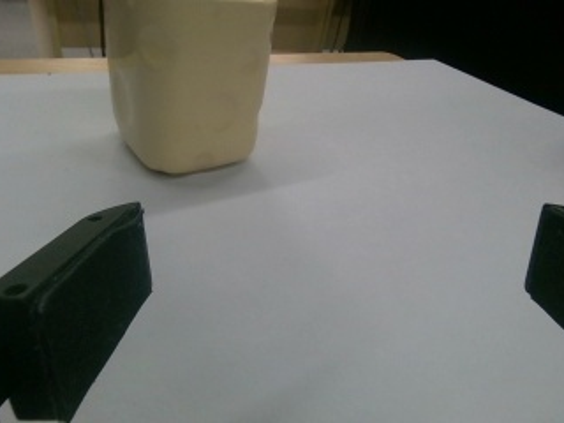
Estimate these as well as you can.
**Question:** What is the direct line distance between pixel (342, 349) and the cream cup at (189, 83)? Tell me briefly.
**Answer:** ~16.3 cm

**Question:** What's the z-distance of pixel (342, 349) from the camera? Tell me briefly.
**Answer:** About 17.5 cm from the camera.

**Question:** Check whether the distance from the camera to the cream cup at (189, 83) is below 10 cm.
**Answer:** No.

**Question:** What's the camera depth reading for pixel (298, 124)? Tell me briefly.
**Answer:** 36.2 cm or so.

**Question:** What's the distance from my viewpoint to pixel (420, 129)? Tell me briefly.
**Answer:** Around 40.4 cm.

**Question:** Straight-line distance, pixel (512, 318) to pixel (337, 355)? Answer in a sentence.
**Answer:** It comes to 11.0 cm.

